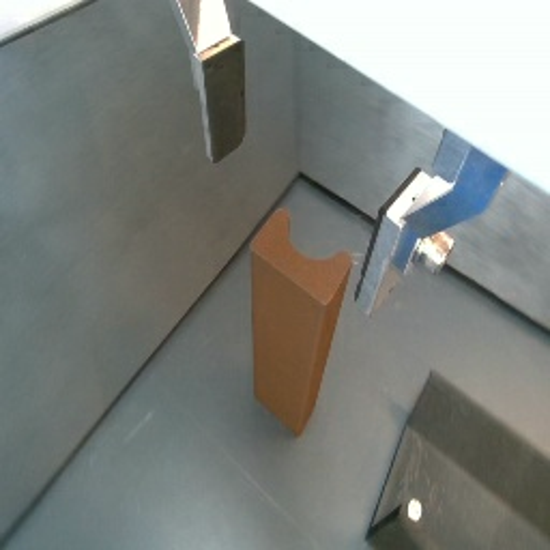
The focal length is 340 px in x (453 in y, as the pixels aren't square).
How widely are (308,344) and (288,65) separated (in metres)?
0.317

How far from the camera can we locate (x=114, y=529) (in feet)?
0.808

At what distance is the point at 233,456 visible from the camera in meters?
0.273

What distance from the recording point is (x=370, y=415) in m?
0.291

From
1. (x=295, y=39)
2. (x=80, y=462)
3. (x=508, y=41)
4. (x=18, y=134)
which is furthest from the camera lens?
(x=295, y=39)

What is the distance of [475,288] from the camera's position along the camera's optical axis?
1.166 ft

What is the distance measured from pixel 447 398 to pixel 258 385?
15.1 cm

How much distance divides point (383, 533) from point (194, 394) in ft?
0.551

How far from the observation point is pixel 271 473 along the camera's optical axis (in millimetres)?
267

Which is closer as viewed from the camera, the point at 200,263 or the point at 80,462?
the point at 80,462

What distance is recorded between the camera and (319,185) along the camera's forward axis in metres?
0.422

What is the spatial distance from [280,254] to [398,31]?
0.359 feet

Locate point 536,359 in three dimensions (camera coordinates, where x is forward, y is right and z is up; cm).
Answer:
(31.9, 25.6, -5.9)

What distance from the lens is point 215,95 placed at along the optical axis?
130 millimetres

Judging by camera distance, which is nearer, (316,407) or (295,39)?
(316,407)

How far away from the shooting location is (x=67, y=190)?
0.264 meters

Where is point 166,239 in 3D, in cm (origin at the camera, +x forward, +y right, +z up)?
(31.3, -9.5, 2.6)

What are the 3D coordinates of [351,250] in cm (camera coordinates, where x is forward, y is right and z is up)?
(37.8, 9.3, 2.3)

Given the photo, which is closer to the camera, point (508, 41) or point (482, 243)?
point (508, 41)

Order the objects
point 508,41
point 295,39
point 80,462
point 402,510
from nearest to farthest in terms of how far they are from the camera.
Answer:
point 508,41 < point 402,510 < point 80,462 < point 295,39

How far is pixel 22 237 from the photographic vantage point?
246mm

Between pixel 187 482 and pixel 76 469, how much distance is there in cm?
9.0

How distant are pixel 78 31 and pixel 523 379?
1.482 ft
